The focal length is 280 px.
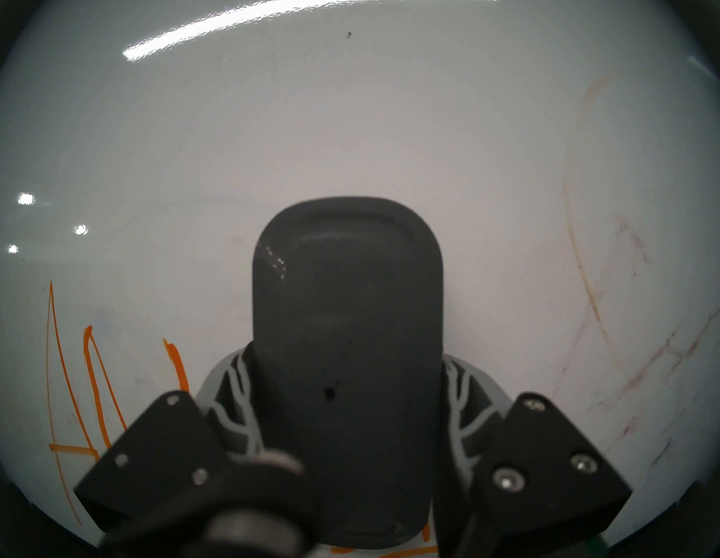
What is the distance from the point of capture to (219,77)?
10.6 centimetres

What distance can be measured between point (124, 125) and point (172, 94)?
0.028 metres

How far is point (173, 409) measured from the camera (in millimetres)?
67

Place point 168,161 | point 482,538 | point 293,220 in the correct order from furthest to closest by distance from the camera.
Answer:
point 168,161
point 293,220
point 482,538

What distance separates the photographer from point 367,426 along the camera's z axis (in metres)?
0.089

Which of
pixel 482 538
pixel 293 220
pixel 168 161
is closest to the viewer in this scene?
pixel 482 538

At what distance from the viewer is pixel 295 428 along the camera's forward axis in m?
0.092

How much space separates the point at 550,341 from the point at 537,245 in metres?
0.039

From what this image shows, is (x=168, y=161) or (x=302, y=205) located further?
(x=168, y=161)

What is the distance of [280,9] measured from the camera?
0.341ft

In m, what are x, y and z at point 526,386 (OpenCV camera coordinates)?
(0.067, 0.043, 0.107)

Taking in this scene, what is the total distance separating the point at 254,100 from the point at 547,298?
0.142 meters

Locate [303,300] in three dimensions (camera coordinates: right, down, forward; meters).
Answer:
(-0.018, 0.007, 0.087)

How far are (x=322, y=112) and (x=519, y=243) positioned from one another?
92mm

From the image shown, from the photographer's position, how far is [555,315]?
10.6cm

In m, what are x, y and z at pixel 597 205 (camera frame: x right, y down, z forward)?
(0.099, -0.030, 0.104)

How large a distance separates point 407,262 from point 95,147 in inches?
6.12

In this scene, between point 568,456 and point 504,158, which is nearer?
point 568,456

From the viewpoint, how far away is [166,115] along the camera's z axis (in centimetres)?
10.7

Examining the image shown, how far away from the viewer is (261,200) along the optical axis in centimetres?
10.7

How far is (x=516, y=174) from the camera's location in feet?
0.342

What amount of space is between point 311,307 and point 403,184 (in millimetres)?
58

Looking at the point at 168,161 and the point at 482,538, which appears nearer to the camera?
the point at 482,538
